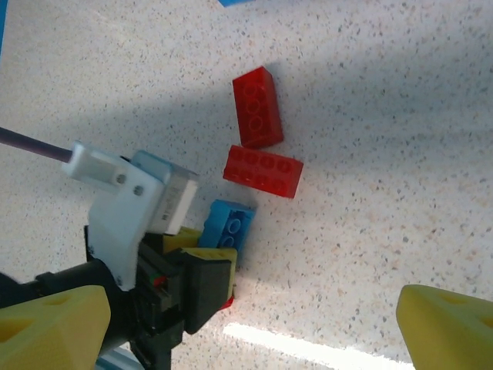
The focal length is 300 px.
<question>Suppose the wrist-camera picture is spun 180 degrees. Of the red lego located at (257, 109) or the blue brick located at (226, 227), which ends up closer to the image's top?</question>
<answer>the blue brick</answer>
<question>If this photo were flipped upside down, would the red lego located at (257, 109) appear below the blue brick located at (226, 227)?</question>
<answer>yes</answer>
